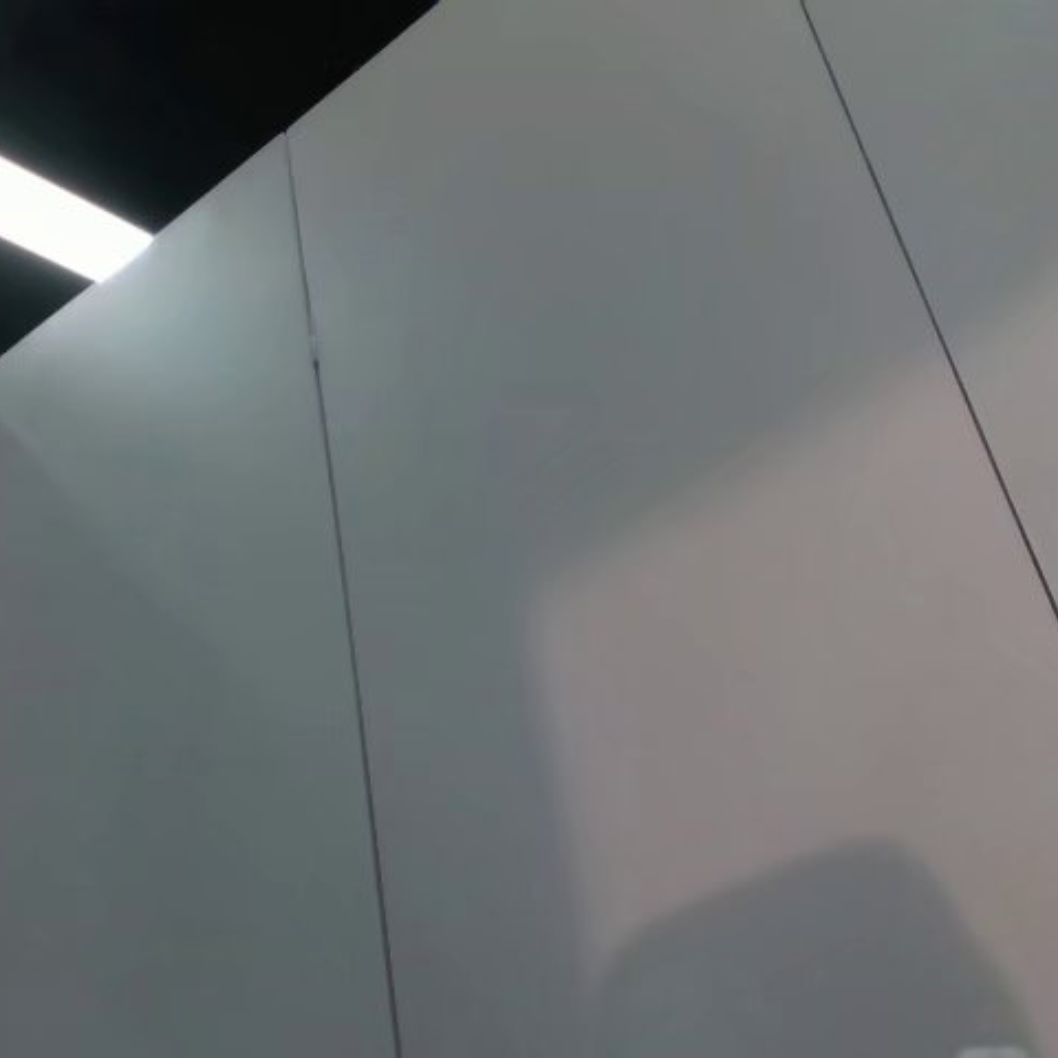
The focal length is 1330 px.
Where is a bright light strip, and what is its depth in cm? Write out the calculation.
Pixel: (25, 203)
Edges: (14, 242), (45, 179)
Span in pixels = √((45 - 14)² + (242 - 179)²) = 70 px
Actual span ≈ 15.2 cm
Depth = focal length × actual span / span in pixels = 1330 × 15.2 / 70 = 288.8 cm
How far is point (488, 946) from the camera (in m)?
0.68
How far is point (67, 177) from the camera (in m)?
3.03
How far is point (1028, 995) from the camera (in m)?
0.53
